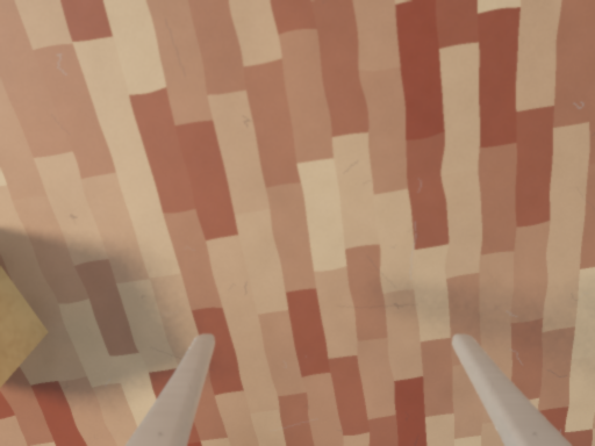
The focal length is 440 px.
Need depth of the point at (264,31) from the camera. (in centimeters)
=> 13.3 centimeters
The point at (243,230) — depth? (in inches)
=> 6.2 inches
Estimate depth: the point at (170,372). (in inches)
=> 7.0 inches
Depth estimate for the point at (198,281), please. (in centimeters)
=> 16.4 centimeters
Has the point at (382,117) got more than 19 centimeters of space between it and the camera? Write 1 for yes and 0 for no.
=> 0
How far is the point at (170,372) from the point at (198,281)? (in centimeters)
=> 4.4 centimeters
